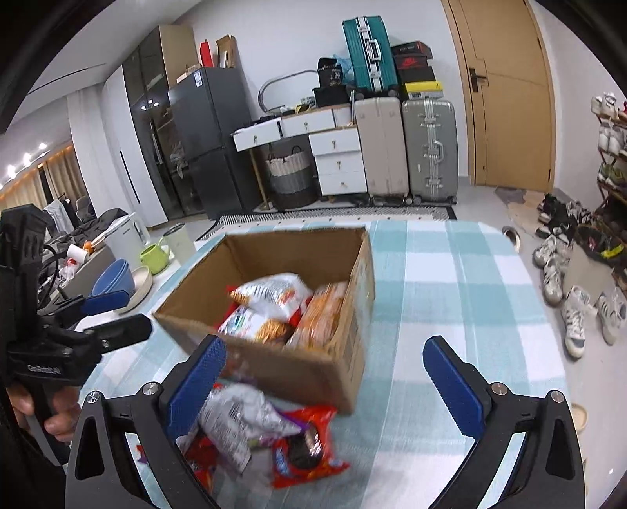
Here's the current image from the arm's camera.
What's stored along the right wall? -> Shoes on a rack and the floor.
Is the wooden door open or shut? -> The wooden door is shut.
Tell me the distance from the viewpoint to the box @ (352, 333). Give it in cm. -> around 19.5 centimeters
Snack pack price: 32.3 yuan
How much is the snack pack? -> The snack pack is 32.3 yuan.
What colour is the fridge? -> The fridge is dark grey.
